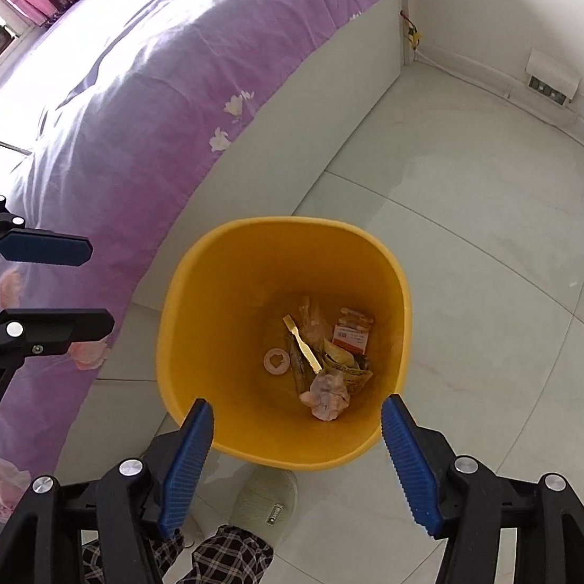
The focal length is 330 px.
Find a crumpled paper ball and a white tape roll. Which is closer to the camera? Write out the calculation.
Crumpled paper ball: pixel (326, 390), depth ≈ 42.9 cm
White tape roll: pixel (277, 362), depth ≈ 48.9 cm
Compare the depths: 42.9 < 48.9
Closer to the camera: crumpled paper ball
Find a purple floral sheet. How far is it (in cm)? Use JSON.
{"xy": [132, 104], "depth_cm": 24.0}
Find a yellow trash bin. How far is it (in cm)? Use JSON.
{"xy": [179, 300], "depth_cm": 29.4}
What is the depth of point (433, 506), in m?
0.068
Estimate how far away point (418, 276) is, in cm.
61.6
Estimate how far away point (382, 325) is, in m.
0.414
